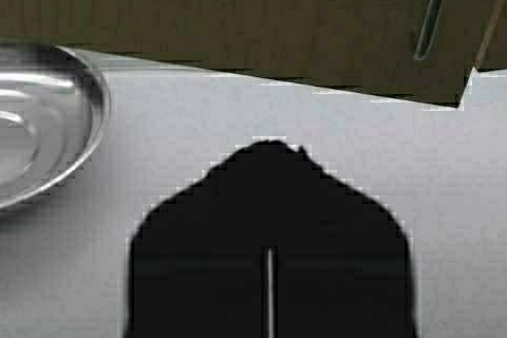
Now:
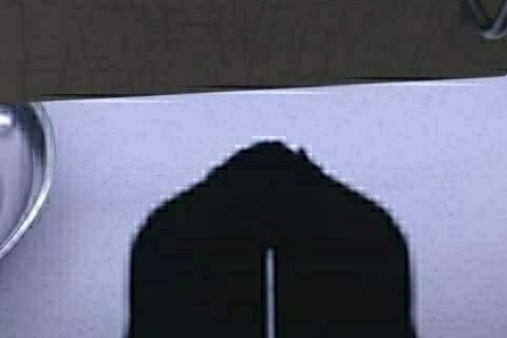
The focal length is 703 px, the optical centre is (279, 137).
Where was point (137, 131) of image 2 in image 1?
[176, 104]
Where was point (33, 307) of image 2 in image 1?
[83, 226]
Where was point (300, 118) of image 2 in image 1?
[312, 102]
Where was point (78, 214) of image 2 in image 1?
[124, 162]
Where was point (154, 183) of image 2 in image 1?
[187, 143]
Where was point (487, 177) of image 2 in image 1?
[466, 156]
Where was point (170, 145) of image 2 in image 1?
[202, 115]
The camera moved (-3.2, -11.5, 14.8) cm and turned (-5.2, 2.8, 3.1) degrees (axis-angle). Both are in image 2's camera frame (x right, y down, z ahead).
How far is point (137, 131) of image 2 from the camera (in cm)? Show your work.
Same point in image 1: (176, 104)
Lens distortion: small
With the camera's turn undone = (176, 104) rotated by (5.2, -2.8, -3.1) degrees = (136, 46)
Parallax in y = 46 - 131 = -85 px
Pixels from centre = 46 - 137 = -91 px
Depth = (focal length × move down - pixels from centre × move ahead) / parallax = (703 × (-11.5) - (-91) × 14.8) / (-85) = (-8084.5 - (-1346.8)) / (-85) = -6737.7 / (-85) = 79.3 cm
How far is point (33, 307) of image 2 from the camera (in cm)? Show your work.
Same point in image 1: (83, 226)
Lens distortion: small
With the camera's turn undone = (83, 226) rotated by (5.2, -2.8, -3.1) degrees = (51, 174)
Parallax in y = 174 - 307 = -133 px
Pixels from centre = 174 - 137 = 37 px
Depth = (focal length × move down - pixels from centre × move ahead) / parallax = (703 × (-11.5) - 37 × 14.8) / (-133) = (-8084.5 - 547.6) / (-133) = -8632.1 / (-133) = 64.9 cm
